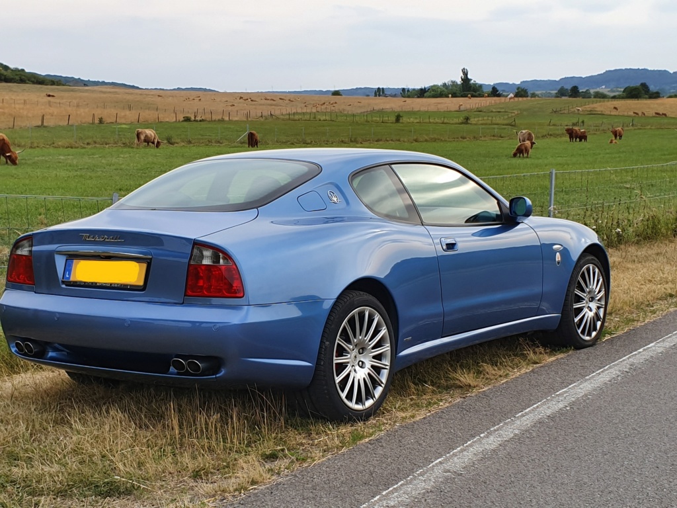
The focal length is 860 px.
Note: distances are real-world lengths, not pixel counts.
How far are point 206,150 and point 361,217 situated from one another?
43.5 meters

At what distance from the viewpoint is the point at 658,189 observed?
24.2m

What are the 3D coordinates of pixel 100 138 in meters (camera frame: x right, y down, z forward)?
(-15.72, -7.61, 56.94)

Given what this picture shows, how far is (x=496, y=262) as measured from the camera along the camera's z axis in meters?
5.68

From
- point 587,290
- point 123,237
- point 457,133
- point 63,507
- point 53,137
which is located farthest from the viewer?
point 457,133

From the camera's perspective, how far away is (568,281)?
21.2ft

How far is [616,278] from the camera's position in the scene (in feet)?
30.7

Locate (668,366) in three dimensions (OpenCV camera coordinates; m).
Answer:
(2.27, 0.77, 5.93)

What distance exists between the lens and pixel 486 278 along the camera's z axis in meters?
5.59

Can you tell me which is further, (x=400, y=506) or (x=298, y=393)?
(x=298, y=393)

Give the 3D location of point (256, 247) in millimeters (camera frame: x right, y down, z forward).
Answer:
(-400, -34, 4234)

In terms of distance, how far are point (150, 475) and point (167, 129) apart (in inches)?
2654

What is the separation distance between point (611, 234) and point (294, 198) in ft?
28.1

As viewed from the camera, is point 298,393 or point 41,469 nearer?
point 41,469

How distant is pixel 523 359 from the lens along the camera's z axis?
621 centimetres

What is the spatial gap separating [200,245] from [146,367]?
670 mm

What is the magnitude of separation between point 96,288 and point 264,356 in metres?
0.91

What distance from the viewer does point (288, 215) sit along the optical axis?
4617 mm

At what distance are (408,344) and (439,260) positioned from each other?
0.54 meters

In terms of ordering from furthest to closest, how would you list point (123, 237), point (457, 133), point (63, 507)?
point (457, 133) > point (123, 237) > point (63, 507)

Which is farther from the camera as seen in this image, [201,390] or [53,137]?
[53,137]

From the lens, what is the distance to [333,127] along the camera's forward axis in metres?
75.0

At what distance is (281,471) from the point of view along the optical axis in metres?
3.96
